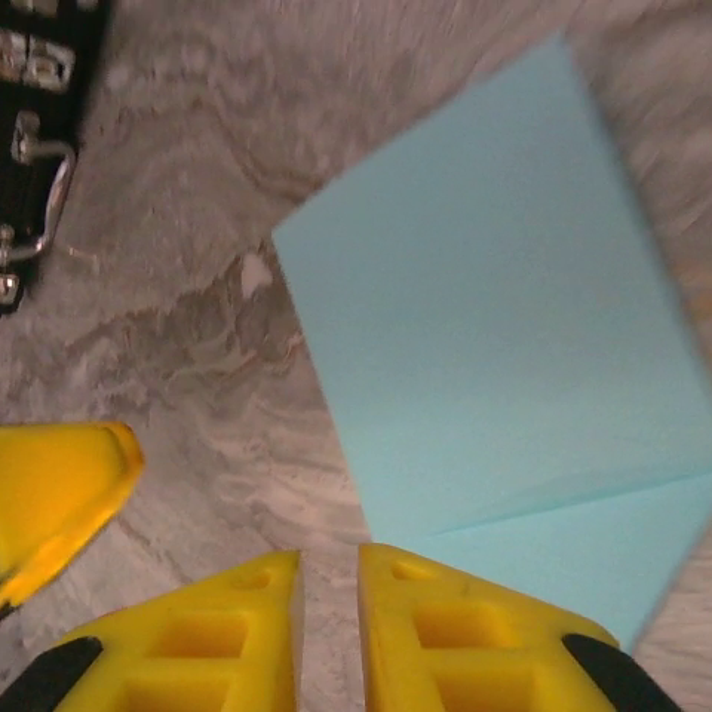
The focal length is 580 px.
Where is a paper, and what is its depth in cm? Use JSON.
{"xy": [512, 371], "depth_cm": 15.1}
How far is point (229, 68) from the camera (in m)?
0.242
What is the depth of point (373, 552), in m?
0.087
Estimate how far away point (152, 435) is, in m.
0.323
